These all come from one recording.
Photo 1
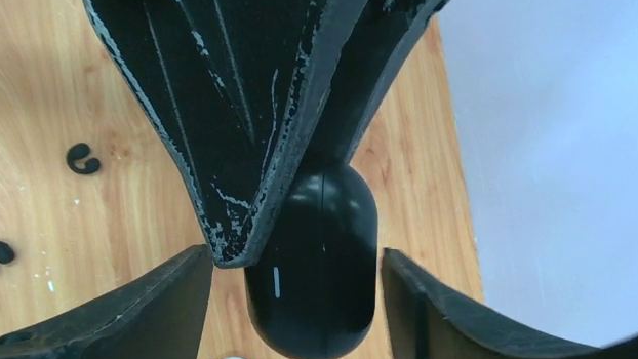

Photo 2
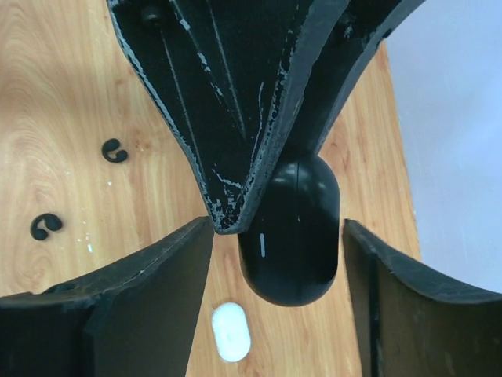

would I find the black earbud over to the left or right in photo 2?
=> left
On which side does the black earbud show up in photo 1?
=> left
